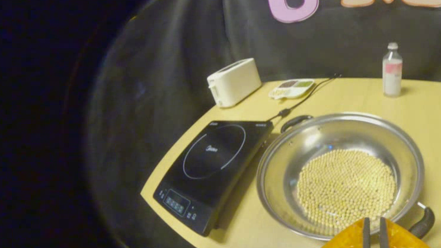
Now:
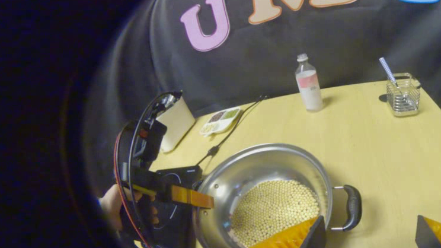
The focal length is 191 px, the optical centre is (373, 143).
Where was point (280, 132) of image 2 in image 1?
[357, 109]
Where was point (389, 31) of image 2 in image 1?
out of view
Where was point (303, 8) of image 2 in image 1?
[395, 2]
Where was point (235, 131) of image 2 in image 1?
[309, 100]
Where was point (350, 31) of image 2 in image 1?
[435, 32]
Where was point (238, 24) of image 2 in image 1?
[327, 4]
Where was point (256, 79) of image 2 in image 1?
[335, 59]
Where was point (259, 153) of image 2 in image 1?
[348, 121]
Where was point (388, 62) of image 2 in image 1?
out of view
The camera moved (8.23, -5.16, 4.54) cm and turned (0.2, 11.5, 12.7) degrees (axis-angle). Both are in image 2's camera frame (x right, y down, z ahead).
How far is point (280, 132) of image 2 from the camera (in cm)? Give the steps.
Match in image 1: (357, 109)
Lens distortion: too large to triangulate
Depth by eye ≈ 50.2 cm
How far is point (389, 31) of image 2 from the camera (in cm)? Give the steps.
Match in image 1: out of view, so can't triangulate
Depth by eye ≈ 55.9 cm
